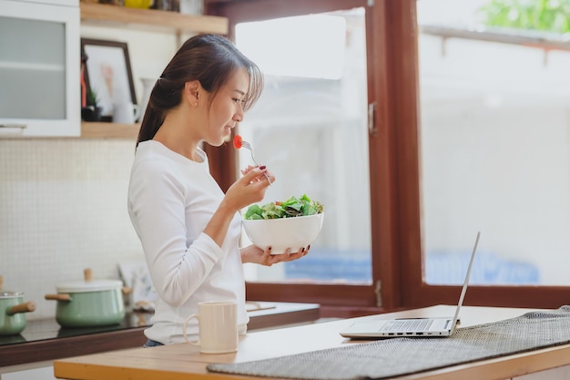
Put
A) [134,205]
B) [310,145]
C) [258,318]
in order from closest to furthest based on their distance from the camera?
1. [134,205]
2. [258,318]
3. [310,145]

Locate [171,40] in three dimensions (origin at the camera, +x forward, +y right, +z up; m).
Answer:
(3.84, -0.48, 0.64)

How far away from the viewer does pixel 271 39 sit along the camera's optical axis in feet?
12.5

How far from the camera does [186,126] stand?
2203 mm

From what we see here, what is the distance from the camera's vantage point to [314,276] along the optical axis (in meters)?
3.78

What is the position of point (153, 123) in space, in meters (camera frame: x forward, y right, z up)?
(2.28, -0.33, 0.17)

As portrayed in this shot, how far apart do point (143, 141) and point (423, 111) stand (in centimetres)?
161

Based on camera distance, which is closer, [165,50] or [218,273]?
[218,273]

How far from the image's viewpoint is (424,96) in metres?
3.58

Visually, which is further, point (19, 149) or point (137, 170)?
point (19, 149)

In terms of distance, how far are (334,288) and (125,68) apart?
4.03 feet

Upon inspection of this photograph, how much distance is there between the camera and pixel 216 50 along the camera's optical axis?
2.23 m

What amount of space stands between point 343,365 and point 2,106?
1.95 m

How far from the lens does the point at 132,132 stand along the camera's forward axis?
3404mm

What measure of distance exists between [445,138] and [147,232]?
1.90m

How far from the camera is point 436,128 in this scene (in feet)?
11.8

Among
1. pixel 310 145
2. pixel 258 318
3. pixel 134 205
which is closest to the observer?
pixel 134 205

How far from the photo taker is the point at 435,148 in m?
3.58

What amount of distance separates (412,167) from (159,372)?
2.08 metres

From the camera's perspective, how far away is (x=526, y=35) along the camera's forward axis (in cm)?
352

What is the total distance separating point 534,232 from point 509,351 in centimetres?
177

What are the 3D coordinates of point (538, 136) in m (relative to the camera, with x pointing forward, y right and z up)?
(3.42, 0.97, 0.20)

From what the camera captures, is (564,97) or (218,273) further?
(564,97)
